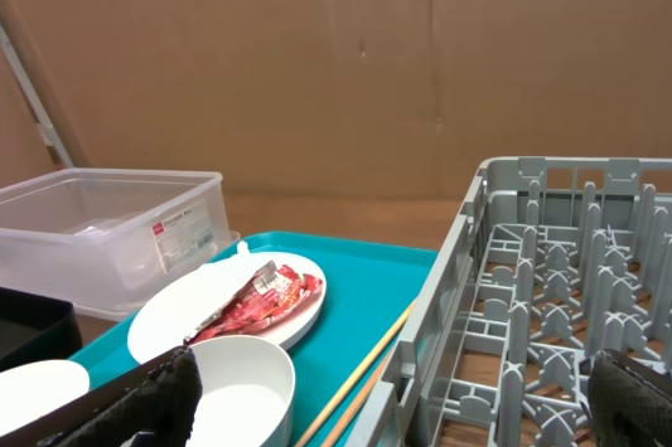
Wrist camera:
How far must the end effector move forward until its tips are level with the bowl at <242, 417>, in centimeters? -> Approximately 14 centimeters.
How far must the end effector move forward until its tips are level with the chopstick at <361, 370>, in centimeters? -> Approximately 17 centimeters.
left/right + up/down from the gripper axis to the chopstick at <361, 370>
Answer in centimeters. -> You'd move 3 centimeters to the left and 17 centimeters down.
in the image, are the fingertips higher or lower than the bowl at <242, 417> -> The fingertips are higher in the image.
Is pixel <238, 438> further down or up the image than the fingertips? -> In the image, pixel <238, 438> appears further down.
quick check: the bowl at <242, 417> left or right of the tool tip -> For the bowl at <242, 417>, it's left.
